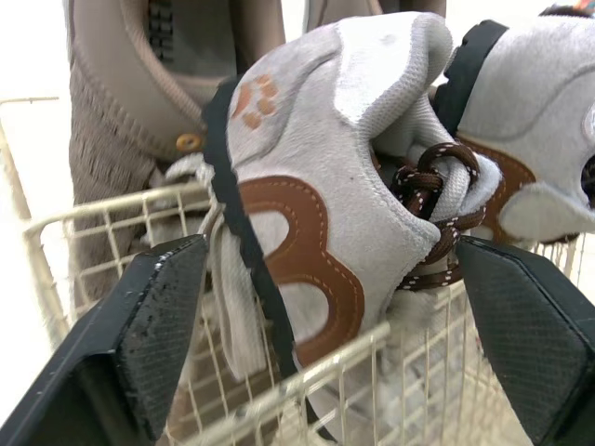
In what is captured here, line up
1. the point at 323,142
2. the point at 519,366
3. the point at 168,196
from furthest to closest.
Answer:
1. the point at 168,196
2. the point at 323,142
3. the point at 519,366

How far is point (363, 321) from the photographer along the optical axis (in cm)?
11.0

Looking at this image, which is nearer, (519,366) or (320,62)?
(519,366)

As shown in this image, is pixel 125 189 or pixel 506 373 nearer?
pixel 506 373

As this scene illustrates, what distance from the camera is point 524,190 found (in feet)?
0.419

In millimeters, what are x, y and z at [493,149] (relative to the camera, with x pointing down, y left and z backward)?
(-25, -68, -129)

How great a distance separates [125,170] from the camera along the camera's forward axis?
0.461 ft

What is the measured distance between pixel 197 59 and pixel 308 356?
0.117 m

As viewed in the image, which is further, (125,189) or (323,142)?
(125,189)

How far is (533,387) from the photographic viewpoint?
0.069 meters

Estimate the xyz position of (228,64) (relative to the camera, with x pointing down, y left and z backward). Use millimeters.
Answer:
(-63, 29, -148)

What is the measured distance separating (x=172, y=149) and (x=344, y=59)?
0.246 feet

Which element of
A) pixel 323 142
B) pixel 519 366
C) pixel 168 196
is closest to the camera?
pixel 519 366

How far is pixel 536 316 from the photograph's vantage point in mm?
68

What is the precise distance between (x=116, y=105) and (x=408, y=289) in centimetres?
11.9

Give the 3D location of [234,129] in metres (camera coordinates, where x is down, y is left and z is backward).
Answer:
(-0.030, 0.022, -0.121)

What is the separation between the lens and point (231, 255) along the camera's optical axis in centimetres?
13.7

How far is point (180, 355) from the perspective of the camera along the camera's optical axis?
7.8 cm

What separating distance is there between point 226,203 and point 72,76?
0.078 meters

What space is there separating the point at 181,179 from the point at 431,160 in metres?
0.090

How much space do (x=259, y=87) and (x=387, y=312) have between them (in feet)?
0.266

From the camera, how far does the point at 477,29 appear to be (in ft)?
0.441

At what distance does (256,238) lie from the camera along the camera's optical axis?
0.122m
